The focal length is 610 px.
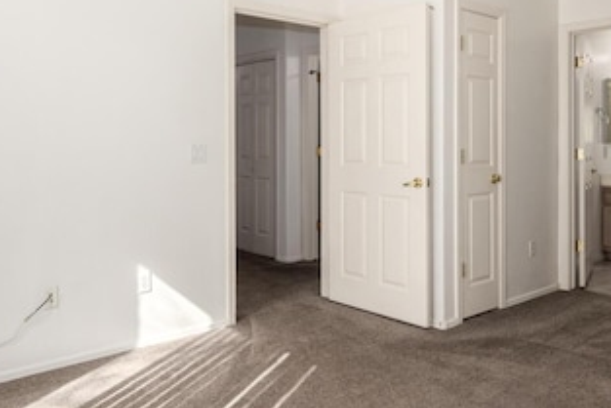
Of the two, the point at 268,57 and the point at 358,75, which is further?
the point at 268,57

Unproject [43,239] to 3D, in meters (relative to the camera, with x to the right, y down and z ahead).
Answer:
(-1.30, 0.17, 3.01)

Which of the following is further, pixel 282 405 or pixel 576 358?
pixel 576 358

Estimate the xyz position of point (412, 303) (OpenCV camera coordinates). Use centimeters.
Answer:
(66, 60, 390)

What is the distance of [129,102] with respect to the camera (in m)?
3.26

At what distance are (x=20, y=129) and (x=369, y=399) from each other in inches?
81.3

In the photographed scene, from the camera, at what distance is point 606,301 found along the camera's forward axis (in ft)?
14.7

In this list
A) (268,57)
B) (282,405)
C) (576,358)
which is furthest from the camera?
(268,57)

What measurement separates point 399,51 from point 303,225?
2.36m

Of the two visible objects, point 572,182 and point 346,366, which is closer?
point 346,366

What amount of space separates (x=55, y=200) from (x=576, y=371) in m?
2.74

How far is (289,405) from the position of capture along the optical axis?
2.78 m

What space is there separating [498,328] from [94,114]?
2.69 meters

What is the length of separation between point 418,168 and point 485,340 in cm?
106

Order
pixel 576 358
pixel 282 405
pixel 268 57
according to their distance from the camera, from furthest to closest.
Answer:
1. pixel 268 57
2. pixel 576 358
3. pixel 282 405

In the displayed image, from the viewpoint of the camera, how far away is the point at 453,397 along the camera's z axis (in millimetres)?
2883

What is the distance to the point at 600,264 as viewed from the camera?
583 centimetres

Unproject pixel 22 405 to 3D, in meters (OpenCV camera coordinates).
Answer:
(-1.24, 0.87, 2.72)

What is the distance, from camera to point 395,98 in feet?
12.7

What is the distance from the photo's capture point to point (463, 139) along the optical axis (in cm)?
388

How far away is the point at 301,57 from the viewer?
5.56 m

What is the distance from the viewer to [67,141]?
304 centimetres

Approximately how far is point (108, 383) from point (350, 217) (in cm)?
196
